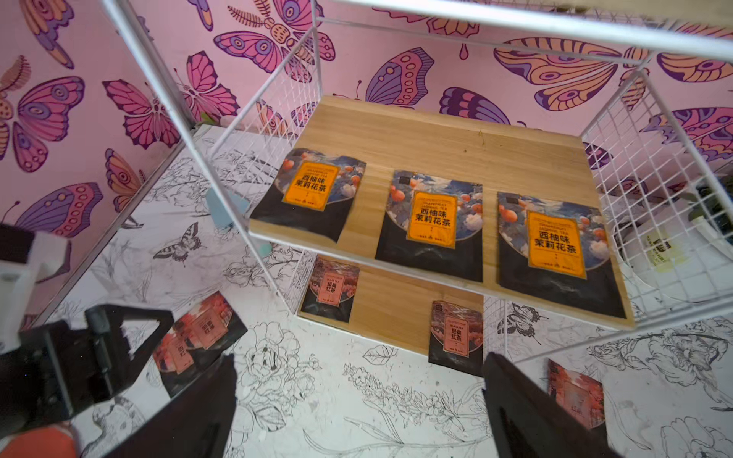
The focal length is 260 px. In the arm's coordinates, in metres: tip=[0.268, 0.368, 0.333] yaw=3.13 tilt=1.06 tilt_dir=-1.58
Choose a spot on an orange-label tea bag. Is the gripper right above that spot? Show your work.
Orange-label tea bag: pixel (309, 189)
Going straight down, the gripper lands at: (362, 403)
Gap right in the image ≈ -0.049 m
Gap up in the image ≈ 0.143 m
Image right, in the arm's axes = (cos(yaw), sin(yaw)) = (cos(3.13), sin(3.13)) = (-1.000, 0.012)
Image up, in the arm's axes = (-sin(yaw), cos(yaw)) = (-0.012, -1.000)
Move = gap right × image right + gap up × image up = -0.049 × (-1.000, 0.012) + 0.143 × (-0.012, -1.000) = (0.047, -0.144) m
New position = tip + move = (0.268, 0.368) + (0.047, -0.144) = (0.315, 0.224) m
Distance to move = √(0.047² + (-0.144)²) = 0.151 m
Lined up (within 0.02 m)? 0.151 ≥ 0.02, so no
